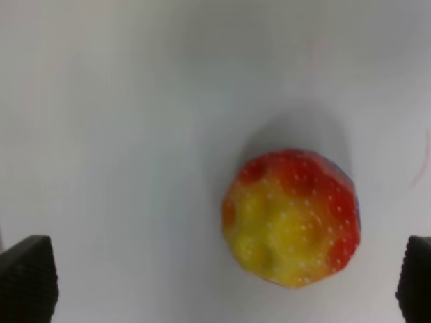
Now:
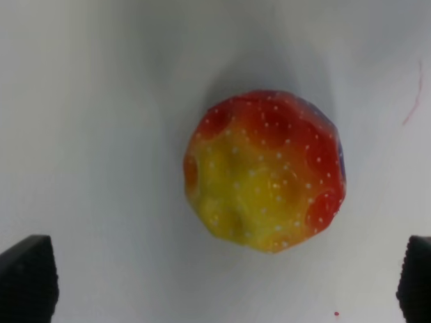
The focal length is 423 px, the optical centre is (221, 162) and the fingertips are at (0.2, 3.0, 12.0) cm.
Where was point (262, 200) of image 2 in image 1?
[290, 239]
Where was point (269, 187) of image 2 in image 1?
[296, 229]
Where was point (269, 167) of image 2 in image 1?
[298, 212]
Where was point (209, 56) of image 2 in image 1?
[247, 117]
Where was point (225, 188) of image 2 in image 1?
[259, 227]
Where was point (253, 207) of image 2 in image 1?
[282, 245]
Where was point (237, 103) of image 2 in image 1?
[272, 158]
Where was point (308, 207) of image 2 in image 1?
[328, 249]
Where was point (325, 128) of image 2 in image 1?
[345, 183]
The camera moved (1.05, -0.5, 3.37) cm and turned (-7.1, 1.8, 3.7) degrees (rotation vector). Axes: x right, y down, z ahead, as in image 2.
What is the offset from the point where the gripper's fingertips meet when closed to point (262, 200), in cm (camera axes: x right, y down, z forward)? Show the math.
In image 1: (290, 239)
Lens distortion: small
With the camera's turn undone = (290, 239) rotated by (7.1, -1.8, -3.7) degrees = (279, 181)
Shift in y = 181 − 200 = -19 px
Pixels from centre = 181 − 162 = 19 px
Depth = (focal length × move down − pixels from centre × move ahead) ÷ shift = (423 × (-0.5) − 19 × 3.37) ÷ (-19) = (-211.5 − 64.03) ÷ (-19) = -275.53 ÷ (-19) = 14.5 cm
Right of the camera = (x − centre x) × depth ÷ focal length = (262 − 221) × 14.5 ÷ 423 = 1.4 cm
Down from the camera = (y − centre y) × depth ÷ focal length = (200 − 162) × 14.5 ÷ 423 = 1.3 cm
Offset = (right, down, depth) − fingertips = (1.4, 1.3, 14.5) − (0.2, 3.0, 12.0) = (1.2, -1.7, 2.5) cm
If I closed now, would that point be between the fingertips? no
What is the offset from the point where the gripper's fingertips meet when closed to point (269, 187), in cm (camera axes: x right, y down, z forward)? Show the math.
In image 1: (296, 229)
Lens distortion: small
With the camera's turn undone = (296, 229) rotated by (7.1, -1.8, -3.7) degrees = (284, 171)
Shift in y = 171 − 187 = -16 px
Pixels from centre = 171 − 162 = 9 px
Depth = (focal length × move down − pixels from centre × move ahead) ÷ shift = (423 × (-0.5) − 9 × 3.37) ÷ (-16) = (-211.5 − 30.33) ÷ (-16) = -241.83 ÷ (-16) = 15.1 cm
Right of the camera = (x − centre x) × depth ÷ focal length = (269 − 221) × 15.1 ÷ 423 = 1.7 cm
Down from the camera = (y − centre y) × depth ÷ focal length = (187 − 162) × 15.1 ÷ 423 = 0.9 cm
Offset = (right, down, depth) − fingertips = (1.7, 0.9, 15.1) − (0.2, 3.0, 12.0) = (1.5, -2.1, 3.1) cm
If I closed now, would that point be between the fingertips? no
